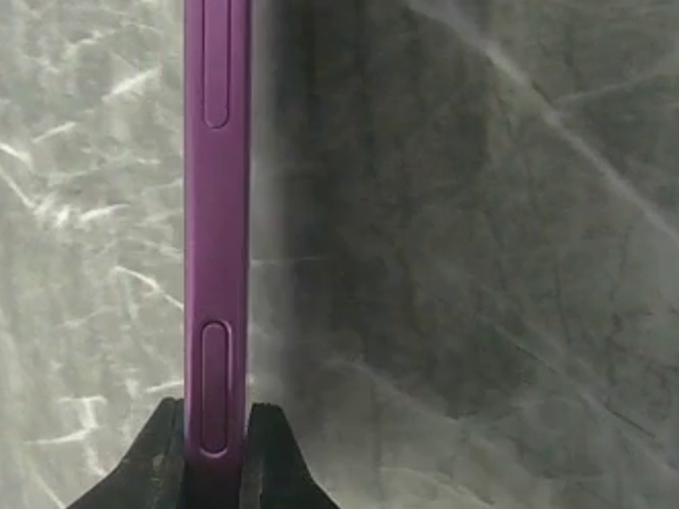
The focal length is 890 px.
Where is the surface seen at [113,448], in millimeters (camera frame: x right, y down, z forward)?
(-64, 55, 243)

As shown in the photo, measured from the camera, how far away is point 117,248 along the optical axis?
8.98 inches

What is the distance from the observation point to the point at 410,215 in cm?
15.3

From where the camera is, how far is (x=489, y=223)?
14.1 centimetres

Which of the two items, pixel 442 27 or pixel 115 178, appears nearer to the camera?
pixel 442 27

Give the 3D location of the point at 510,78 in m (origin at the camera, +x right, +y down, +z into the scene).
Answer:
(0.025, -0.026, 0.135)

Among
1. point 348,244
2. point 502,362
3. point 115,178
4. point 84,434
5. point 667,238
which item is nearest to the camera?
point 667,238

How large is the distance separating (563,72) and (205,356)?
0.064 m

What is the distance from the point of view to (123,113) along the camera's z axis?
0.217 meters

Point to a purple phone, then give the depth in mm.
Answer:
(217, 129), 104 mm

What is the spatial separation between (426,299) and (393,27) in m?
0.046

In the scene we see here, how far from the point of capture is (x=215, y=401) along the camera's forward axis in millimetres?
111

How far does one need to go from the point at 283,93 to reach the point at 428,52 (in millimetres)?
37

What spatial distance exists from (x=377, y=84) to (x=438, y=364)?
0.049 meters

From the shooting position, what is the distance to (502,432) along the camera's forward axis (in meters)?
0.143

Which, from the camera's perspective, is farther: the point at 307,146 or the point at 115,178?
the point at 115,178

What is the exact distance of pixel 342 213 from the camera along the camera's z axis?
0.165 metres

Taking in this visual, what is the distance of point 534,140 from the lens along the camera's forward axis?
134 mm
